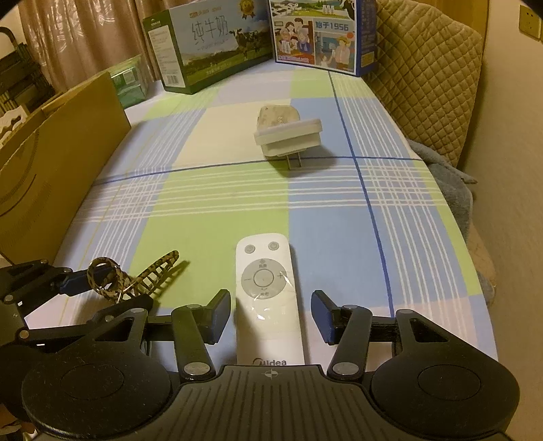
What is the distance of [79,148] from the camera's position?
271mm

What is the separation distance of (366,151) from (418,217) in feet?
0.362

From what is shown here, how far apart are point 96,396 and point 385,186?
26.7 cm

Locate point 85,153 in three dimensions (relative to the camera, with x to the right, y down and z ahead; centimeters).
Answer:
(-27.4, -11.9, 28.6)

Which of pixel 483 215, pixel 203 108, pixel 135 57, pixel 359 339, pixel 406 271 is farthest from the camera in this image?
pixel 483 215

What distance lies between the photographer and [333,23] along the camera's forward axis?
0.365 meters

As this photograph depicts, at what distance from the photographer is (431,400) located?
0.040 metres

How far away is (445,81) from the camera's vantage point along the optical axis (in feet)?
1.533

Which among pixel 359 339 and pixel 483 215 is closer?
pixel 359 339

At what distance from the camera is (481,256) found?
1.638 ft

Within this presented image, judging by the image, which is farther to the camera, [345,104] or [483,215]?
[483,215]

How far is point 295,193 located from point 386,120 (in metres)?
0.203

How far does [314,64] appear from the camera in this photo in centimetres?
46.9

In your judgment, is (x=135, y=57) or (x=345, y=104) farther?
(x=135, y=57)

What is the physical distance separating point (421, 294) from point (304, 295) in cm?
9.1

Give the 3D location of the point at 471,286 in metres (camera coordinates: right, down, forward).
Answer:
(0.166, 0.043, 0.159)

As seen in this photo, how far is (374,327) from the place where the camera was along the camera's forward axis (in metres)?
0.085

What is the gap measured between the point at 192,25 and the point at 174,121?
0.217 m

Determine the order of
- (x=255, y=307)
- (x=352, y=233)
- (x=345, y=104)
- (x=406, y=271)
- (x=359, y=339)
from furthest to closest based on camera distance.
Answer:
(x=345, y=104) > (x=352, y=233) > (x=406, y=271) > (x=255, y=307) > (x=359, y=339)

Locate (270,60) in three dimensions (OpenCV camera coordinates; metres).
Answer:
(-0.003, -0.456, 0.551)

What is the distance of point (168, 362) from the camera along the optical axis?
0.142 meters

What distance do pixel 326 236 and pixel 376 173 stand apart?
10.4 centimetres

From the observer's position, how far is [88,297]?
0.640ft
